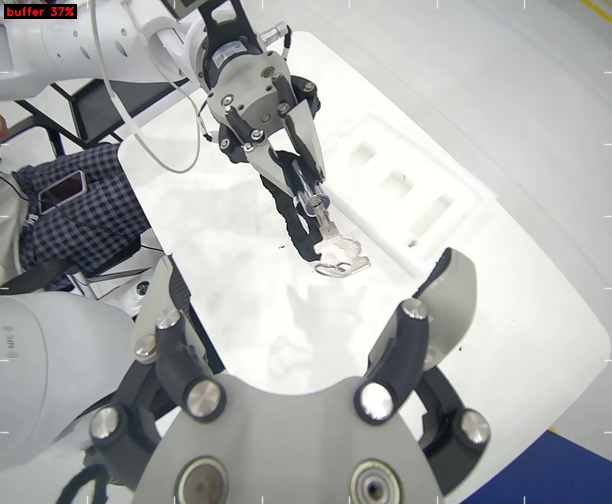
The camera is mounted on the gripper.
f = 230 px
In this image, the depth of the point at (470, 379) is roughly 36.2 cm.
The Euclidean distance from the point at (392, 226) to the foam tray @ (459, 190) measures 14.7 cm.
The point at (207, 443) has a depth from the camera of 5.1 cm.
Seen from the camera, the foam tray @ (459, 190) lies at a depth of 41.3 cm.
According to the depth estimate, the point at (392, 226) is 41.1 cm from the camera.
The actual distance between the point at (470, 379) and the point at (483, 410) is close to 5.3 cm.
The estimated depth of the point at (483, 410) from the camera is 34.7 cm.
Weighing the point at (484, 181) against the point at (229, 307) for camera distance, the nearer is the point at (229, 307).
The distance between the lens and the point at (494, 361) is 36.4 cm.
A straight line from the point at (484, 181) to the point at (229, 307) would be 124.7 cm long.
